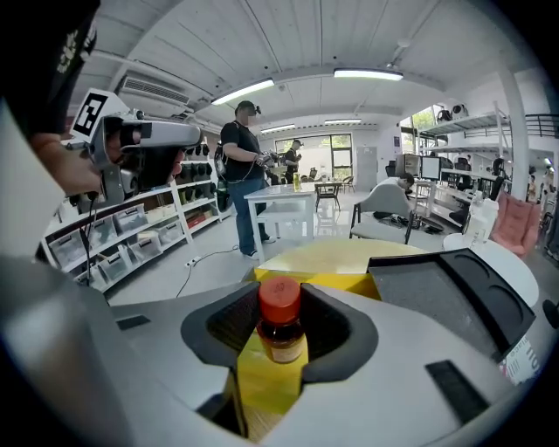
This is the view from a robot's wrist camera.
Find the distance between the spot at column 343, row 209 and the camera. Use m. 3.10 m
I'm trying to tell which is farther from the camera, the spot at column 159, row 232 or the standing person at column 240, row 165. The spot at column 159, row 232
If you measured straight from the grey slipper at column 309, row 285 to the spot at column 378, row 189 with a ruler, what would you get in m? No grey slipper in view
How far away does the spot at column 216, row 223 sit from the point where this was shot in m? 3.05 m
